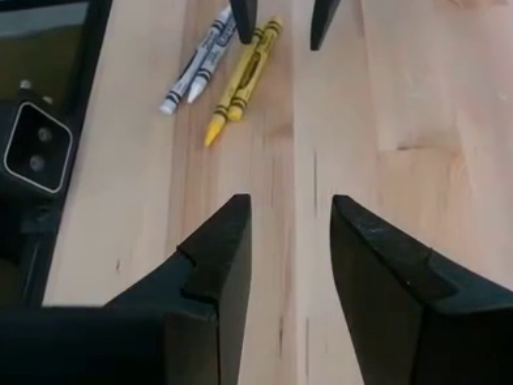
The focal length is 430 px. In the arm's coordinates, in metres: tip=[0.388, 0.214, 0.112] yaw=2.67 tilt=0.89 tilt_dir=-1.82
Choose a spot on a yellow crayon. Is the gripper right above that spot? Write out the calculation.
Yellow crayon: pixel (256, 64)
Spot straight below the gripper: (340, 294)
Error right in the image ≈ -0.040 m
Error up in the image ≈ 0.137 m
Image right, in the arm's axes = (cos(yaw), sin(yaw)) = (cos(2.67), sin(2.67)) = (-0.891, 0.454)
Image up, in the arm's axes = (-sin(yaw), cos(yaw)) = (-0.454, -0.891)
Move = error right × image right + error up × image up = -0.040 × (-0.891, 0.454) + 0.137 × (-0.454, -0.891) = (-0.027, -0.140) m
Goal = tip + move = (0.388, 0.214) + (-0.027, -0.140) = (0.361, 0.074) m
Distance to move = √((-0.027)² + (-0.140)²) = 0.143 m
Lined up (within 0.02 m)? 0.143 ≥ 0.02, so no
